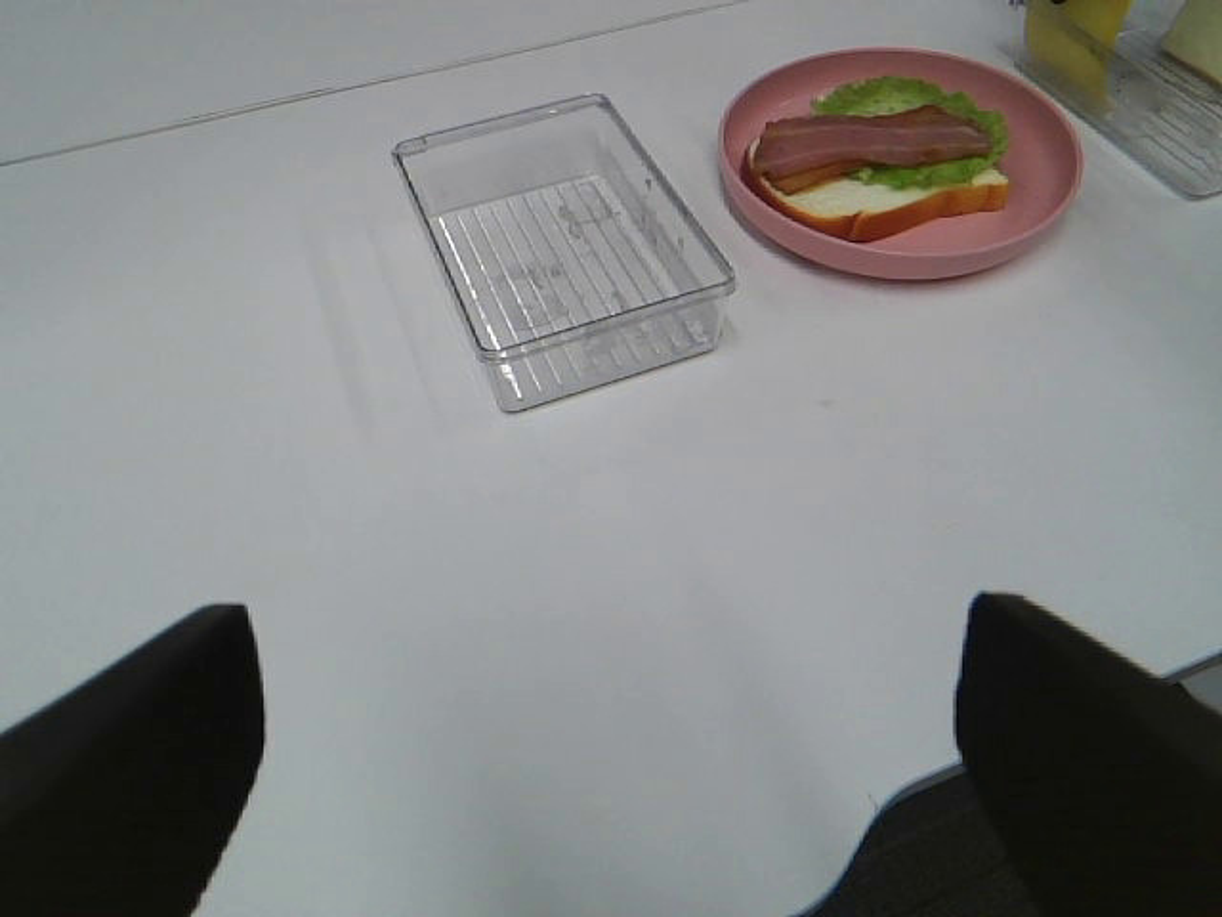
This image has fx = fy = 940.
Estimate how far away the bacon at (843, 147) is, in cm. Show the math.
Real size ~ 13.5 cm
Edge pixels: (754, 157), (983, 132)
Size in pixels = sqrt((983 - 754)**2 + (157 - 132)**2) = 230 px
Distance = focal length * real size / size in pixels = 940 * 13.5 / 230 = 55.2 cm
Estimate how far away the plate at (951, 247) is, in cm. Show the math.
Real size ~ 20.6 cm
Edge pixels: (720, 163), (1081, 163)
Size in pixels = 1081 - 720 = 361 px
Distance = focal length * real size / size in pixels = 940 * 20.6 / 361 = 53.6 cm
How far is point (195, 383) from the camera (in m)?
0.50
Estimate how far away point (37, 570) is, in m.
0.42
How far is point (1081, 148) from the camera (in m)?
0.55
